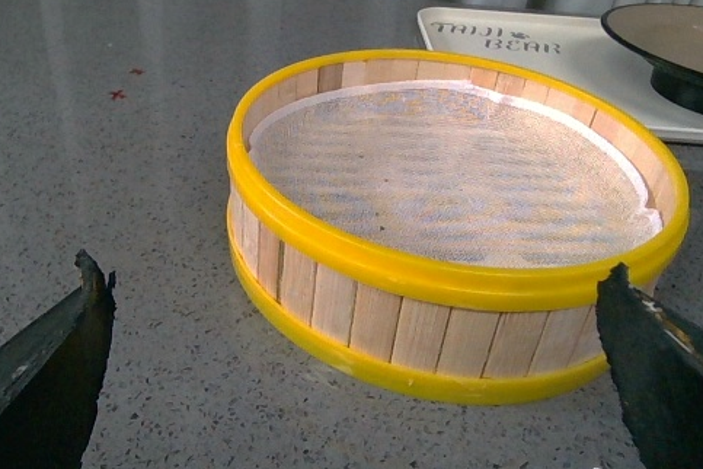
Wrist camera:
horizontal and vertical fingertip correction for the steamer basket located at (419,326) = 37 mm to the right; 87 mm down
